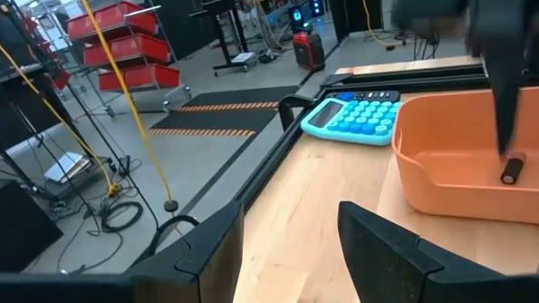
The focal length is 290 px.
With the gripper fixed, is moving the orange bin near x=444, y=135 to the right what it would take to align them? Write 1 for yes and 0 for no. 0
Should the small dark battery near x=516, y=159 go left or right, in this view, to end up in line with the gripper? left
